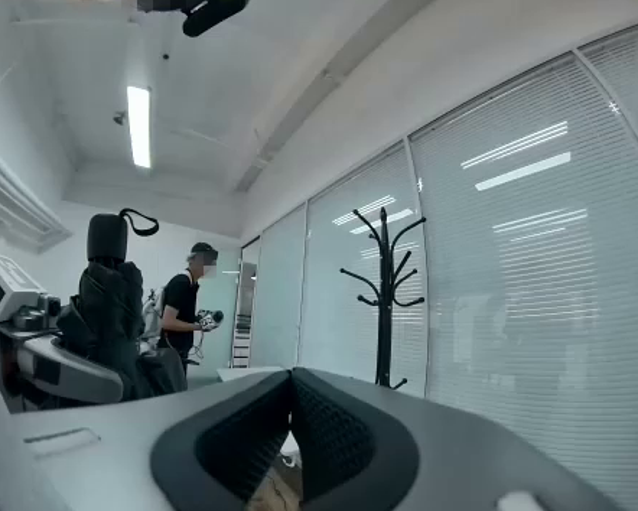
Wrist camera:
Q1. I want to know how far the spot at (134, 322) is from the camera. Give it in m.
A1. 0.156

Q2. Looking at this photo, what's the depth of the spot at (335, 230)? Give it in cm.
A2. 215.5

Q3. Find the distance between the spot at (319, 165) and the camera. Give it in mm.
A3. 2560

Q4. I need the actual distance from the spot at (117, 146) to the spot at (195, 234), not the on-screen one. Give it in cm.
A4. 222.0

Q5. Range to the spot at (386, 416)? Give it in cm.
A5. 6.3

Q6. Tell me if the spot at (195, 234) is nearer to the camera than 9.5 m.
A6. Yes

